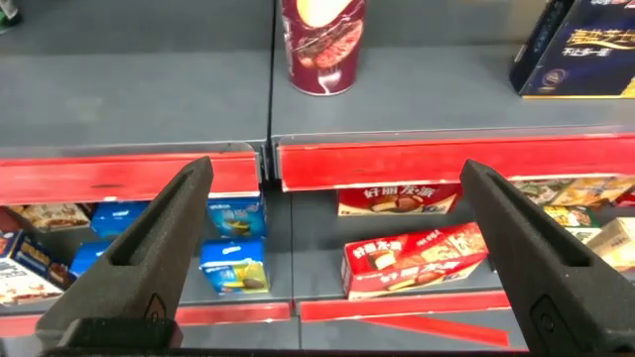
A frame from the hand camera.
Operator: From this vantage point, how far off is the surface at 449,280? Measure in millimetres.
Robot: Close to 622 millimetres.
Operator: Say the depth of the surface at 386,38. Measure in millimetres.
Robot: The surface at 386,38 sits about 376 millimetres away.
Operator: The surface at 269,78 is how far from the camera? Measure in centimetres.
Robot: The depth is 33.1 centimetres.
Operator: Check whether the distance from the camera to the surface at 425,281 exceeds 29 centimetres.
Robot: yes
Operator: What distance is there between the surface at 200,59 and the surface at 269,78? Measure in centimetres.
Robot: Close to 8.5 centimetres.
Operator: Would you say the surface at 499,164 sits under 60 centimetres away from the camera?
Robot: yes
